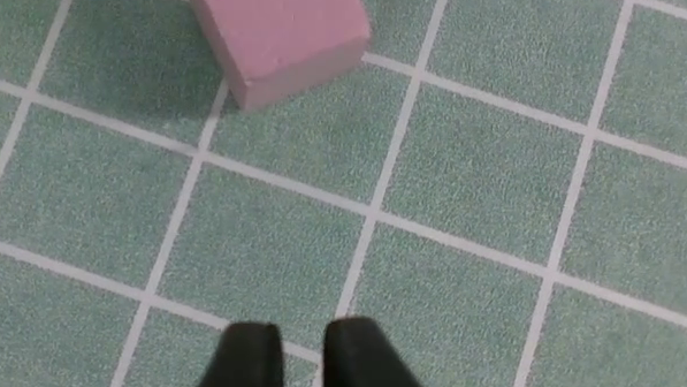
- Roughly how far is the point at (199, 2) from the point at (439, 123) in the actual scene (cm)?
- 7.6 cm
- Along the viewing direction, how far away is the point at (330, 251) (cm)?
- 28.3 cm
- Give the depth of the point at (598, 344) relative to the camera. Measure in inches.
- 11.3 in
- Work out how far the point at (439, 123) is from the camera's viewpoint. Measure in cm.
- 29.1 cm
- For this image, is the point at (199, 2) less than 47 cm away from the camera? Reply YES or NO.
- YES
